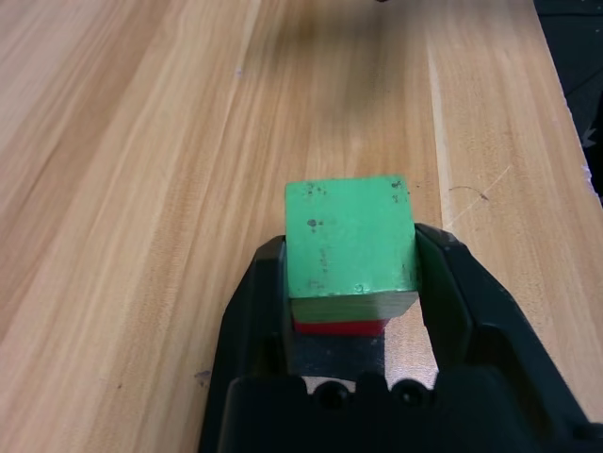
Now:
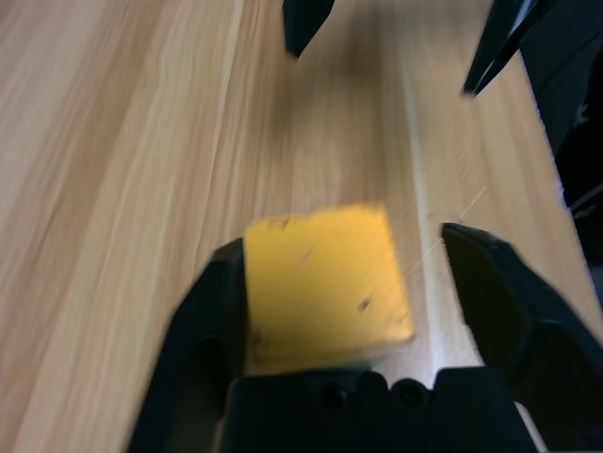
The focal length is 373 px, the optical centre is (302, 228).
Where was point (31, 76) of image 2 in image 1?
[41, 23]
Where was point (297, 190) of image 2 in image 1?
[313, 153]
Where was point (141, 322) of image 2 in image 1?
[135, 273]
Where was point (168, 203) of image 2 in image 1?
[175, 156]
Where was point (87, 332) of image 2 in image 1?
[73, 279]
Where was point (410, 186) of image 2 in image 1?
[432, 159]
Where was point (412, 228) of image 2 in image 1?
[433, 200]
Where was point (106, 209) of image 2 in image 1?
[108, 157]
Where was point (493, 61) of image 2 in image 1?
moved
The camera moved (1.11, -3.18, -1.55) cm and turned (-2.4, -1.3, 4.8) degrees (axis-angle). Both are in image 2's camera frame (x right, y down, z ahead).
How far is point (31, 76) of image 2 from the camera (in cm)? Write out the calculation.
Match in image 1: (41, 23)
Lens distortion: small
Corrected for the turn = (41, 23) rotated by (2.4, 1.3, -4.8) degrees = (31, 28)
Disparity in y = 28 - 76 = -48 px
Pixels from centre = 28 - 228 = -200 px
Depth = (focal length × move down - pixels from centre × move ahead) / disparity = (373 × (-3.18) - (-200) × (-1.55)) / (-48) = (-1186.14 - 310) / (-48) = -1496.14 / (-48) = 31.2 cm
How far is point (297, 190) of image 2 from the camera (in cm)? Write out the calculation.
Match in image 1: (313, 153)
Lens distortion: small
Corrected for the turn = (313, 153) rotated by (2.4, 1.3, -4.8) degrees = (315, 136)
Disparity in y = 136 - 190 = -54 px
Pixels from centre = 136 - 228 = -92 px
Depth = (focal length × move down - pixels from centre × move ahead) / disparity = (373 × (-3.18) - (-92) × (-1.55)) / (-54) = (-1186.14 - 142.6) / (-54) = -1328.74 / (-54) = 24.6 cm
